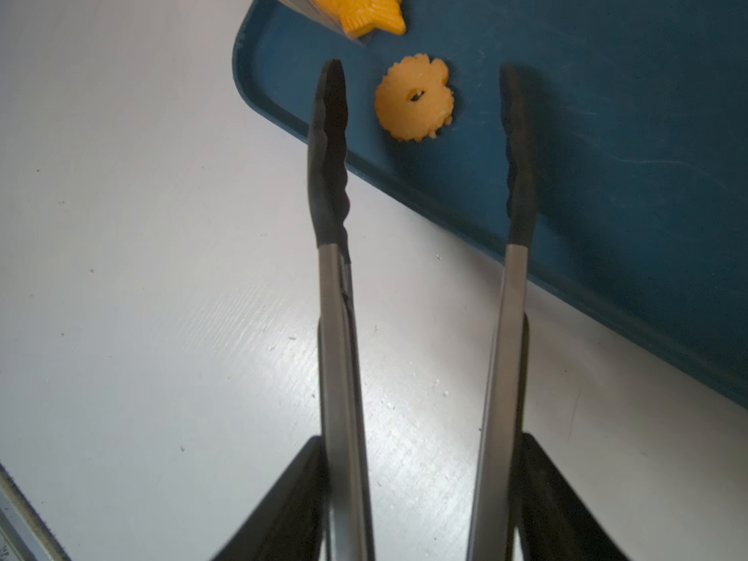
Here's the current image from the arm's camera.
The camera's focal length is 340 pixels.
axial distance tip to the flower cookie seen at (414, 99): 0.13 metres
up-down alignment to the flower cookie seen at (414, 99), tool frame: up by 0.08 metres
